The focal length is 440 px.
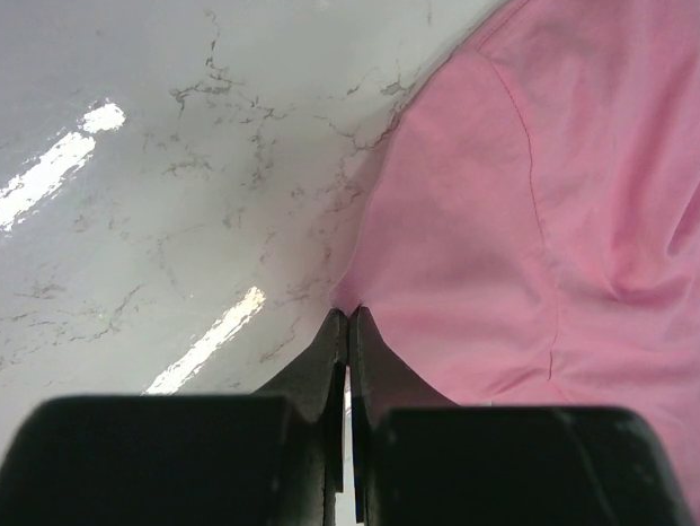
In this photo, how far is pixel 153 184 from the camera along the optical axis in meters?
0.182

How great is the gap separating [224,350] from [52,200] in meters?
0.095

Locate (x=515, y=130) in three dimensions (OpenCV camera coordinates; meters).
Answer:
(0.097, -0.077, 0.256)

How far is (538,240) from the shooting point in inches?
11.04

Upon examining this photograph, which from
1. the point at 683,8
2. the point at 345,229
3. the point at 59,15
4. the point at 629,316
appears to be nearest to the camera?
the point at 59,15

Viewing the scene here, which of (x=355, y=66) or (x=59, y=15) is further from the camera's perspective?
(x=355, y=66)

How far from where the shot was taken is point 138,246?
0.185 meters

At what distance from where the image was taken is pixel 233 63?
0.184 metres

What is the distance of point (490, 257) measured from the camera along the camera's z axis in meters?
0.263

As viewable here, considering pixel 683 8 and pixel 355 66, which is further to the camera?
pixel 683 8

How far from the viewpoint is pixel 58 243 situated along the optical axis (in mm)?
173

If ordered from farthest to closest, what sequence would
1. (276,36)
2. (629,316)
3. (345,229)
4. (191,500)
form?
(629,316) > (345,229) > (276,36) > (191,500)

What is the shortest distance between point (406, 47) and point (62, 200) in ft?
0.545

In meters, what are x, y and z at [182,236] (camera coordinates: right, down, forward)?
(-0.073, -0.011, 0.191)

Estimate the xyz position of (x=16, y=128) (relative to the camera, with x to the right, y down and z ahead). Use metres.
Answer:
(-0.121, -0.049, 0.160)

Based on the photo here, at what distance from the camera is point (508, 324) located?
274mm

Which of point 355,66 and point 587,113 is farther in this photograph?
point 587,113

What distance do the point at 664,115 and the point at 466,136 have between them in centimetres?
15.3

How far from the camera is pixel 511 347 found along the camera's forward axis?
279 millimetres

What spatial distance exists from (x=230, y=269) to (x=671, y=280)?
326 mm

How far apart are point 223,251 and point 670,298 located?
0.334m

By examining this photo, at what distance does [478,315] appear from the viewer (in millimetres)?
260

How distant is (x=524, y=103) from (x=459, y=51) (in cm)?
5.5
